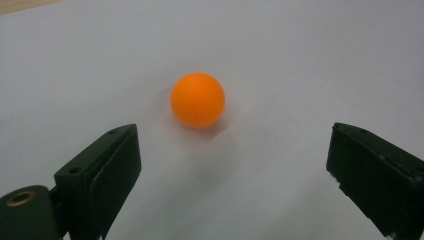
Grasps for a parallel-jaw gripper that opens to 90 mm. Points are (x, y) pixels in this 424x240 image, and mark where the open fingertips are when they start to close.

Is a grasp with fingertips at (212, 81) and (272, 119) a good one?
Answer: No

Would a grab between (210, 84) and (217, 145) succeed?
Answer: Yes

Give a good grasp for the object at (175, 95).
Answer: [[156, 109], [236, 115]]

